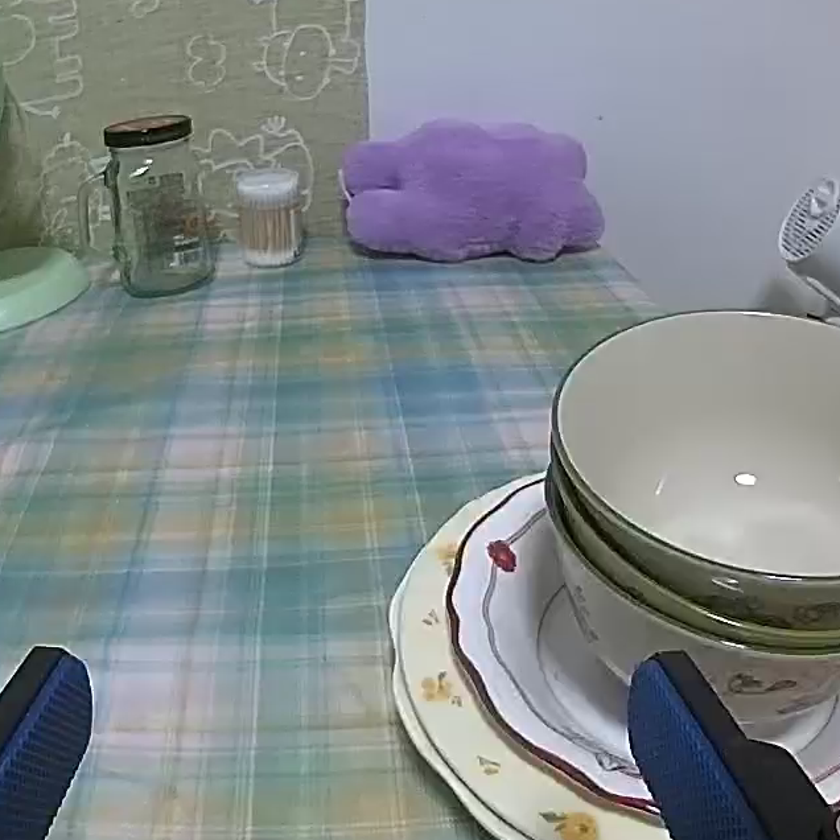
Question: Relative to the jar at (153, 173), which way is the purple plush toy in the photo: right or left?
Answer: right

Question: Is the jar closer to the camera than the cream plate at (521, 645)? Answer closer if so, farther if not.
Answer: farther

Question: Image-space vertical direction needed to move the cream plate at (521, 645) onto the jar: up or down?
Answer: up

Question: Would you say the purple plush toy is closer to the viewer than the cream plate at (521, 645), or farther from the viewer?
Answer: farther

